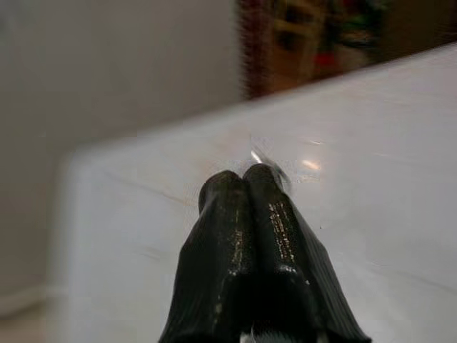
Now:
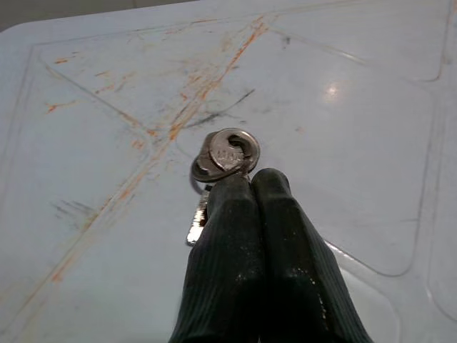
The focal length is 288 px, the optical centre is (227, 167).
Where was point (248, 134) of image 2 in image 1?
hidden
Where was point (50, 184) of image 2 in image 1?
[140, 230]
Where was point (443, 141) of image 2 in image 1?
[357, 174]
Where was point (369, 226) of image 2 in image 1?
[322, 222]
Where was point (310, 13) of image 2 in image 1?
[272, 116]
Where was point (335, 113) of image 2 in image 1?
[296, 169]
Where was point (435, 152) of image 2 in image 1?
[354, 180]
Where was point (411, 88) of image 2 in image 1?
[337, 149]
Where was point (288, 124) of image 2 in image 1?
hidden
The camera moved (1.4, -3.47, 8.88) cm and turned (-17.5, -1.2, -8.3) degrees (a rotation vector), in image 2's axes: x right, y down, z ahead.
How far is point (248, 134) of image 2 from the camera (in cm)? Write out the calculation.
Same point in image 1: hidden, so can't triangulate
Depth ≈ 12.2 cm
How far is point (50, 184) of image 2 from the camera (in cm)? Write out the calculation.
Same point in image 1: (140, 230)
Lens distortion: small
Without the rotation = (140, 230) rotated by (17.5, 1.2, 8.3) degrees = (146, 129)
Parallax in x = 146 - 50 = 96 px
Pixels from centre = 146 - 227 = -81 px
Depth = (focal length * move right - pixels from centre * move ahead) / parallax = (288 * 1.4 - (-81) * 8.88) / 96 = (403.2 - (-719.28)) / 96 = 1122.48 / 96 = 11.7 cm
